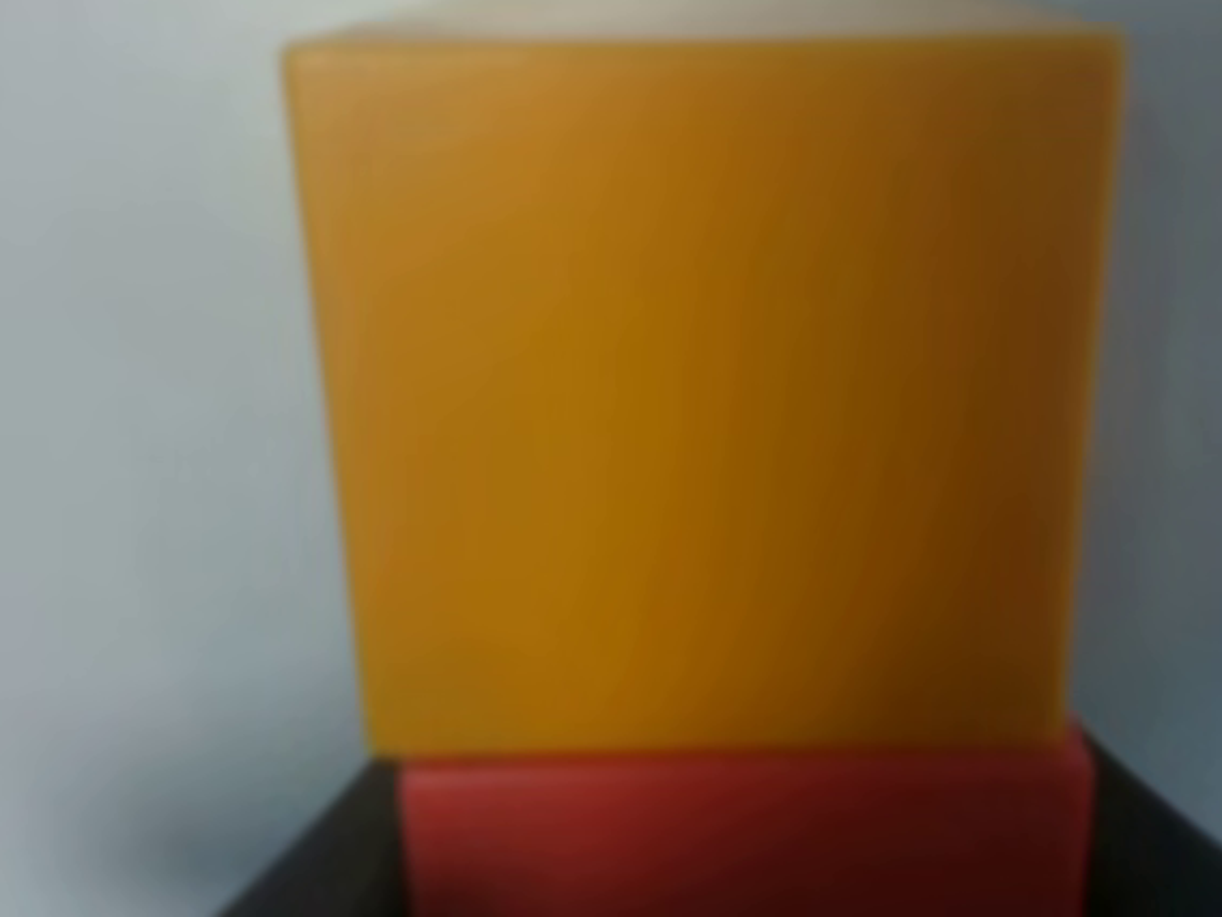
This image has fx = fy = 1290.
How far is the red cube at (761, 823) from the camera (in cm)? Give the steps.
Physical span ~ 4.7 cm
Edge pixels: (403, 823), (1087, 823)
Span in pixels = 1087 - 403 = 684 px
Depth = focal length * physical span / span in pixels = 1290 * 4.7 / 684 = 8.9 cm
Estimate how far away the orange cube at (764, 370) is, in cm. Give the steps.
Physical span ~ 4.7 cm
Edge pixels: (325, 379), (1091, 364)
Span in pixels = sqrt((1091 - 325)**2 + (379 - 364)**2) = 766 px
Depth = focal length * physical span / span in pixels = 1290 * 4.7 / 766 = 7.9 cm
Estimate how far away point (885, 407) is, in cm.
8.0
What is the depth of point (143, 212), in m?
0.123
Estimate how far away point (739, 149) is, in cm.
7.5
